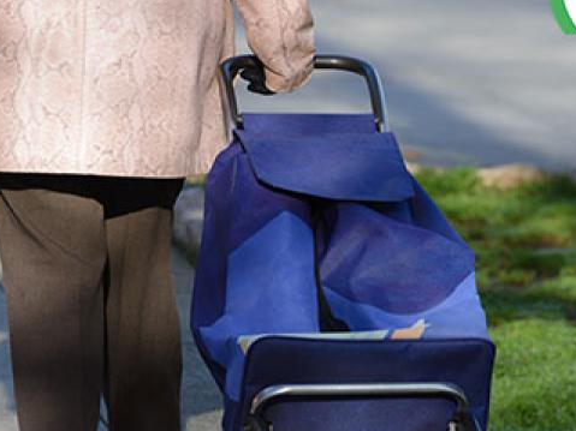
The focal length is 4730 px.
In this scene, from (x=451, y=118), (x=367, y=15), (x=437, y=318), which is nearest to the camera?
(x=437, y=318)

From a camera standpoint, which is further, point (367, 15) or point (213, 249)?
point (367, 15)

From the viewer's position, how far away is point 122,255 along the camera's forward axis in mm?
9994

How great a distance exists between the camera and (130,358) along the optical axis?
399 inches

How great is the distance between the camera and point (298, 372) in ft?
29.6

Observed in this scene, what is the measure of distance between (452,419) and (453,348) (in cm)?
18

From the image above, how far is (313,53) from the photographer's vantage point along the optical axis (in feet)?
32.4

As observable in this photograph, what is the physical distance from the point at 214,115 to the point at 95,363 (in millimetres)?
579

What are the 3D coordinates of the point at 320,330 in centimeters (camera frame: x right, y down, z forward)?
(7, 24, 967)

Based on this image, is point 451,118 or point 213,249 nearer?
point 213,249

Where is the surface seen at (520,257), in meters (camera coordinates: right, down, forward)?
(0.79, 0.14, 16.22)

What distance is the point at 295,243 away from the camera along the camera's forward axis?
9631 millimetres

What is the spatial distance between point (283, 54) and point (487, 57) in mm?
15655

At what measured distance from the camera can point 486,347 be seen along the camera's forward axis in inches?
357

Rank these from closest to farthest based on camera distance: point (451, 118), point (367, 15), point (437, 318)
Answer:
point (437, 318) < point (451, 118) < point (367, 15)

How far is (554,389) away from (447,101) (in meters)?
9.55

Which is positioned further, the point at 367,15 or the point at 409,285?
the point at 367,15

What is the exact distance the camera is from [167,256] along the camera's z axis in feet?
33.1

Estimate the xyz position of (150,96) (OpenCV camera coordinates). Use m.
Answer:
(-0.28, -0.24, 9.55)

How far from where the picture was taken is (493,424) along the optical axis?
12.1m

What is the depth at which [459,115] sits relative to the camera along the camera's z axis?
21556 mm

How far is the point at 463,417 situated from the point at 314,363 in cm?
32

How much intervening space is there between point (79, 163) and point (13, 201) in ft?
1.15
